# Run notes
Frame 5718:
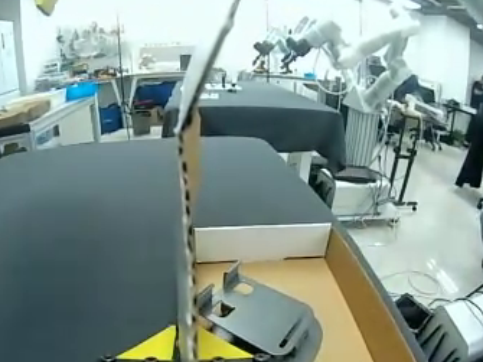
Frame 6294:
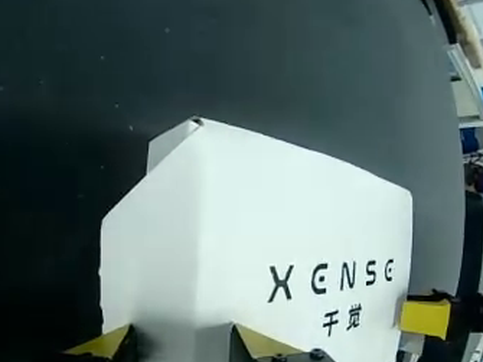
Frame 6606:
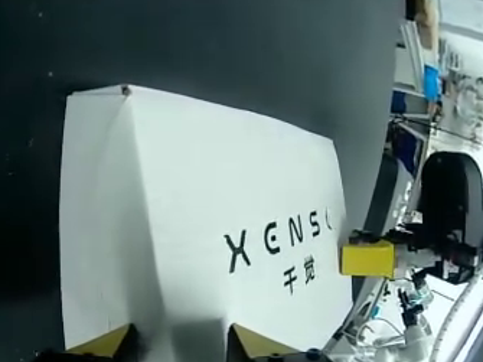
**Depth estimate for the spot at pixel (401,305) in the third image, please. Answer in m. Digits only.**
1.2

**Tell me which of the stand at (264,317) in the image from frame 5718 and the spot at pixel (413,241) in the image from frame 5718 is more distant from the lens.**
spot at pixel (413,241) in the image from frame 5718

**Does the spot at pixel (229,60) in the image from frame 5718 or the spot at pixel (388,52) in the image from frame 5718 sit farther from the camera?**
spot at pixel (229,60) in the image from frame 5718

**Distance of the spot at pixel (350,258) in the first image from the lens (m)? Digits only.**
0.3

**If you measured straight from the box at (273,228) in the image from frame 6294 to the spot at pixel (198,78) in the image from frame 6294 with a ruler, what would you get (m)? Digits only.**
0.1

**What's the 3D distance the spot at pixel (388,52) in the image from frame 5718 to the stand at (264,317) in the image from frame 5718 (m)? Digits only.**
1.7

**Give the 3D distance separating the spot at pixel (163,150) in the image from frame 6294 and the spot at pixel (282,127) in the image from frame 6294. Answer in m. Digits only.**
0.1

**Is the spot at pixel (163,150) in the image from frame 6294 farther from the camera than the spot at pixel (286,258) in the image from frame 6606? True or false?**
False.

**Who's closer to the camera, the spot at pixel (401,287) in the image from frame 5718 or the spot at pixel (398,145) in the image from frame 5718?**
spot at pixel (401,287) in the image from frame 5718

